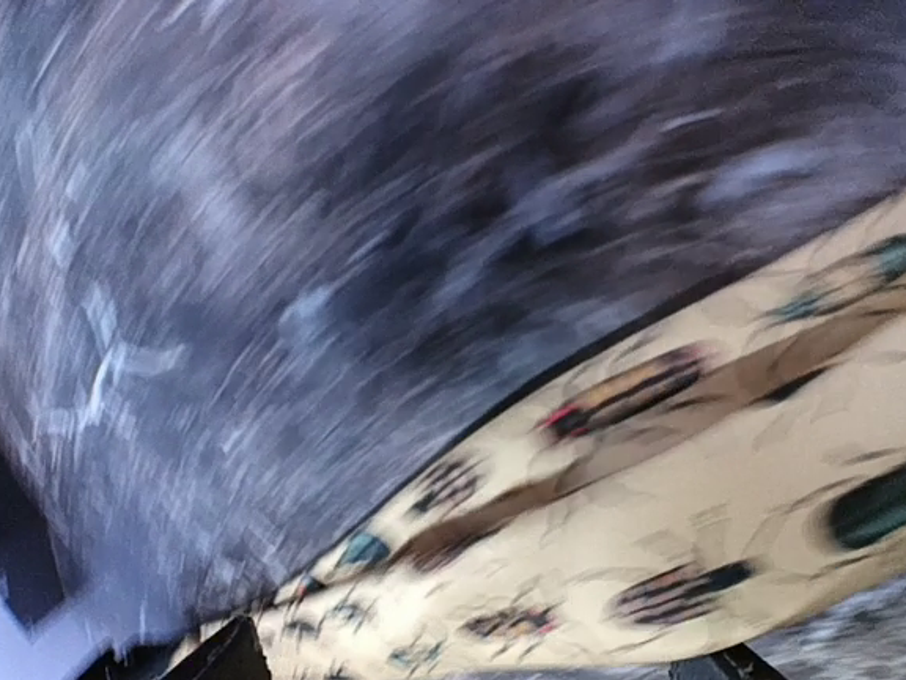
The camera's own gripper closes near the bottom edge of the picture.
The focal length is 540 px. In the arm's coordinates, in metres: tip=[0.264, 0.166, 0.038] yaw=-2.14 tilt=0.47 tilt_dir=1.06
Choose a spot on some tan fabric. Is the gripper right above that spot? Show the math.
Tan fabric: at (763, 455)
Going straight down, the gripper lands at: (493, 613)
Offset right in the image ≈ 0.039 m
Offset up in the image ≈ 0.049 m
Image right, in the arm's axes = (cos(yaw), sin(yaw)) = (cos(-2.14), sin(-2.14)) = (-0.539, -0.842)
Image up, in the arm's axes = (-sin(yaw), cos(yaw)) = (0.842, -0.539)
Move = offset right × image right + offset up × image up = 0.039 × (-0.539, -0.842) + 0.049 × (0.842, -0.539) = (0.020, -0.059) m
New position = tip + move = (0.264, 0.166) + (0.020, -0.059) = (0.284, 0.107) m
Distance to move = √(0.020² + (-0.059)²) = 0.062 m
Lined up (within 0.02 m)? 0.062 ≥ 0.02, so no
